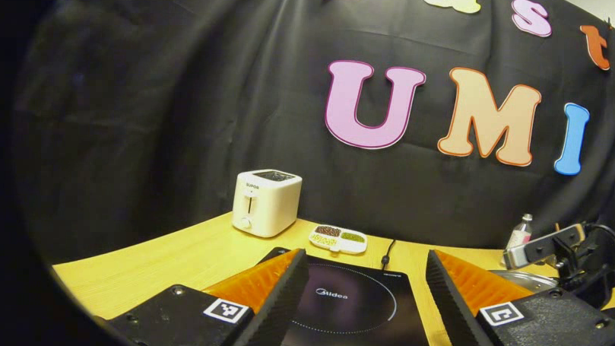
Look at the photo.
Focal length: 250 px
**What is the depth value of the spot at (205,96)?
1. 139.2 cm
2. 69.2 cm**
2. 69.2 cm

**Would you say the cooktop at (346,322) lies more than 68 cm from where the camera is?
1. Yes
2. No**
2. No

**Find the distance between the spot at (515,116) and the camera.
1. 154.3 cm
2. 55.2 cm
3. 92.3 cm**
2. 55.2 cm

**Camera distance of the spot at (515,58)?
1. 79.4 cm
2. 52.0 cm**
2. 52.0 cm

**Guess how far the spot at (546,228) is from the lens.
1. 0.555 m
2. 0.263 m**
1. 0.555 m

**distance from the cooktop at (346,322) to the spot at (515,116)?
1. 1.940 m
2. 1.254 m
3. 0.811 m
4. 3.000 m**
3. 0.811 m

